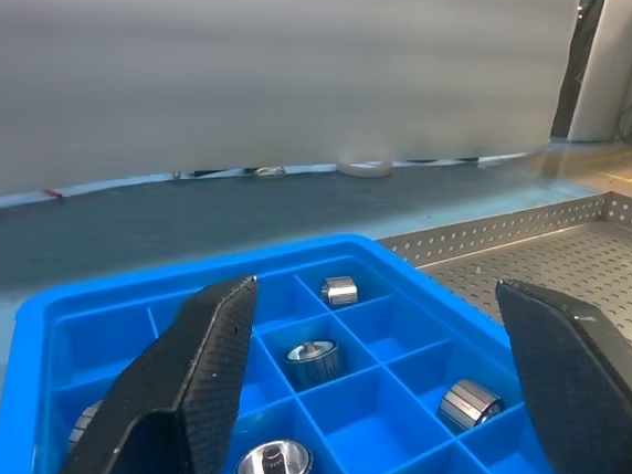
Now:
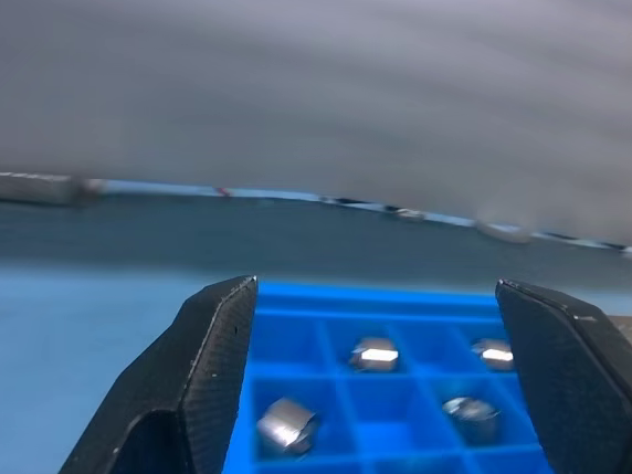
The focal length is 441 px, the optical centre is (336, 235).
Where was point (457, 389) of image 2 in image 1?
[305, 336]
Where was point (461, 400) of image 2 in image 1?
[305, 345]
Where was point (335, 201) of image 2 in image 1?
[189, 176]
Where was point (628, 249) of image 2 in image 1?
[480, 159]
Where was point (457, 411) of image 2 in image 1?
[300, 356]
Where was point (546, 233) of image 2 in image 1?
[405, 161]
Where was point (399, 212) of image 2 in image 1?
[258, 172]
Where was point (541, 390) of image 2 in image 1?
on the gripper
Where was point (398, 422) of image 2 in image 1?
[247, 384]
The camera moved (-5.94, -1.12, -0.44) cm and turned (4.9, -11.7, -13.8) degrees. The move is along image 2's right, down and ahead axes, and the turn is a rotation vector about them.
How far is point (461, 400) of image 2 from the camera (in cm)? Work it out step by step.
Match in image 1: (305, 345)
Lens distortion: small
Without the rotation = (305, 345) rotated by (-4.9, 11.7, 13.8) degrees = (364, 386)
Shift in x = 364 − 461 = -97 px
Pixels from centre = 364 − 336 = 28 px
Depth = (focal length × move right − pixels from centre × move ahead) / shift = (441 × (-5.94) − 28 × (-0.44)) / (-97) = (-2619.54 − (-12.32)) / (-97) = -2607.22 / (-97) = 26.9 cm
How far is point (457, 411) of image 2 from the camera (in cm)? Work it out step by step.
Match in image 1: (300, 356)
Lens distortion: small
Without the rotation = (300, 356) rotated by (-4.9, 11.7, 13.8) degrees = (357, 395)
Shift in x = 357 − 457 = -100 px
Pixels from centre = 357 − 336 = 21 px
Depth = (focal length × move right − pixels from centre × move ahead) / shift = (441 × (-5.94) − 21 × (-0.44)) / (-100) = (-2619.54 − (-9.24)) / (-100) = -2610.3 / (-100) = 26.1 cm
